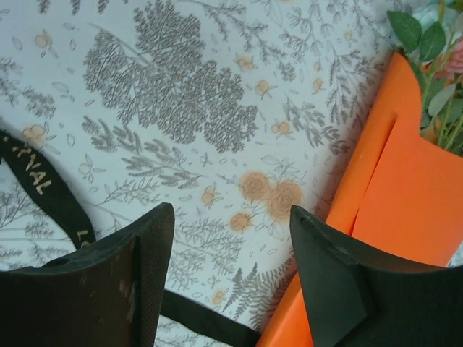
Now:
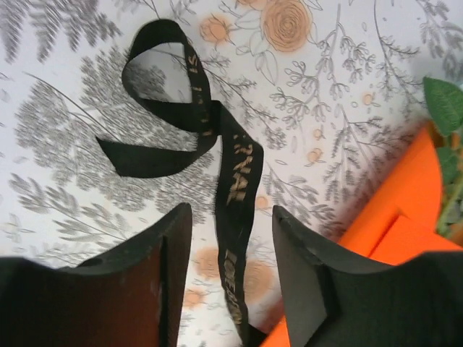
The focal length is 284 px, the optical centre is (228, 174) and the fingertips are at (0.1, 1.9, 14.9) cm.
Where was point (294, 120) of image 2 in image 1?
[298, 55]
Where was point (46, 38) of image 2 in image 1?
out of view
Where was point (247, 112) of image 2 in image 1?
[264, 50]
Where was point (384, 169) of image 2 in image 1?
[367, 93]
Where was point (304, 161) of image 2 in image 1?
[311, 90]
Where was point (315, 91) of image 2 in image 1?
[310, 31]
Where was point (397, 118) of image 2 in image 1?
[370, 51]
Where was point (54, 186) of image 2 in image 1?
[120, 126]
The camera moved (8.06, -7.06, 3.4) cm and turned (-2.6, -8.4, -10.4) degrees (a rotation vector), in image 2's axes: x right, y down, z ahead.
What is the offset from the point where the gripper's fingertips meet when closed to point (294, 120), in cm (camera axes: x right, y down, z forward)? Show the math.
In image 1: (298, 55)
Lens distortion: small
Without the rotation = (298, 55) rotated by (2.6, 8.4, 10.4) degrees = (370, 52)
Disparity in x = 370 − 294 = 76 px
Pixels from centre = 370 − 228 = 142 px
Depth = (focal length × move right − pixels from centre × move ahead) ÷ disparity = (284 × 8.06 − 142 × 3.4) ÷ 76 = (2289.04 − 482.8) ÷ 76 = 1806.24 ÷ 76 = 23.8 cm
Right of the camera = (x − centre x) × depth ÷ focal length = (294 − 228) × 23.8 ÷ 284 = 5.5 cm
Down from the camera = (y − centre y) × depth ÷ focal length = (120 − 174) × 23.8 ÷ 284 = -4.5 cm
From the fingertips = (right, down, depth) − fingertips = (5.5, -4.5, 23.8) − (0.1, 1.9, 14.9) = (5.4, -6.4, 8.9) cm
Between the fingers? no
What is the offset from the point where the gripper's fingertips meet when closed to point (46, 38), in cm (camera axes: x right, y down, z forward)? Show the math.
In image 1: out of view, so can't triangulate
Depth by eye ≈ 17.8 cm
Right of the camera ≈ -11.6 cm
Down from the camera ≈ -8.6 cm
From the fingertips = (right, down, depth) − fingertips = (-11.6, -8.6, 17.8) − (0.1, 1.9, 14.9) = (-11.7, -10.5, 2.9) cm
Between the fingers? no
